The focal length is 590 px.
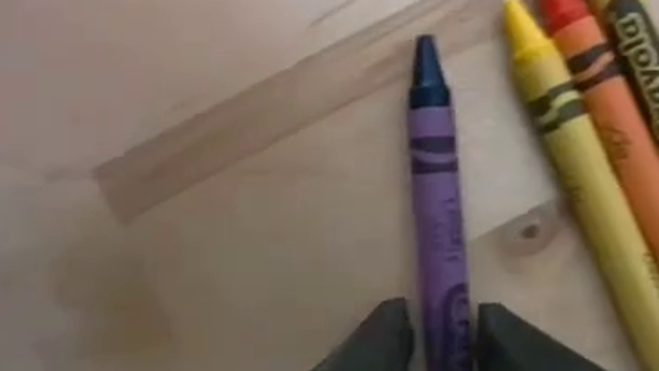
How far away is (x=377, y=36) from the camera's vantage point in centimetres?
10.8

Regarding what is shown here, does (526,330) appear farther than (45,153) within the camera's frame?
No

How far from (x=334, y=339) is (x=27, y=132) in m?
0.067

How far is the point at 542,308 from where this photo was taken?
10.5cm

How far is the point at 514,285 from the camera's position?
105mm

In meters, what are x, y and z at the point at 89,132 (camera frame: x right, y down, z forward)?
(-0.043, -0.009, 0.111)

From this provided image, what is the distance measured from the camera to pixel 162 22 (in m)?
0.111

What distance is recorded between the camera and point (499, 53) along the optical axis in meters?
0.106

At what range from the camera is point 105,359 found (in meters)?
0.110

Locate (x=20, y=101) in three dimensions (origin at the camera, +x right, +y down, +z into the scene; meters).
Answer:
(-0.055, -0.015, 0.112)

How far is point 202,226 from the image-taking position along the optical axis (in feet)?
0.360

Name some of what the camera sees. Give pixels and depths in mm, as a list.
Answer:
- purple crayon (436, 222): 100 mm

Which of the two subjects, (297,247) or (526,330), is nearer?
(526,330)

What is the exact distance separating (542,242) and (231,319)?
0.060m

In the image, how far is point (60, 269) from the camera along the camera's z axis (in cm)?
11.1

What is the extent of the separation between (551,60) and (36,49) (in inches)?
3.62

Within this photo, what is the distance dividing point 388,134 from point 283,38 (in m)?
0.026
